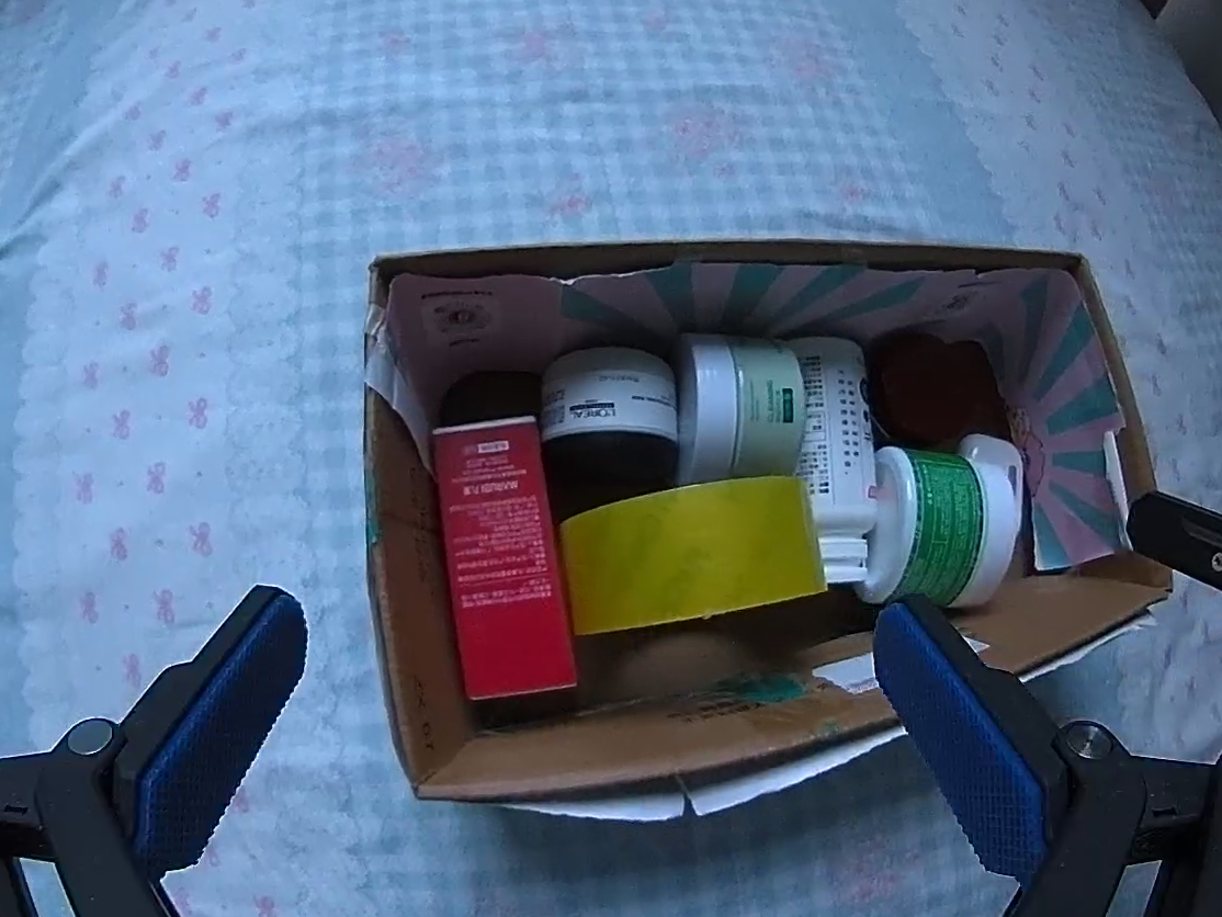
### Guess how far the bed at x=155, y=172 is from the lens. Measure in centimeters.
37.2 centimeters

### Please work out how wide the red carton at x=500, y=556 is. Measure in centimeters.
4.6 centimeters

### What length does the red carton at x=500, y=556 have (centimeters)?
11.4 centimeters

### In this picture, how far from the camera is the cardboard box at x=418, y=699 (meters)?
0.211 meters

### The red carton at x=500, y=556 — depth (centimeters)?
26.5 centimeters

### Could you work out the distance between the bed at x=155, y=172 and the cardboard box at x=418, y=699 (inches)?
15.6 inches

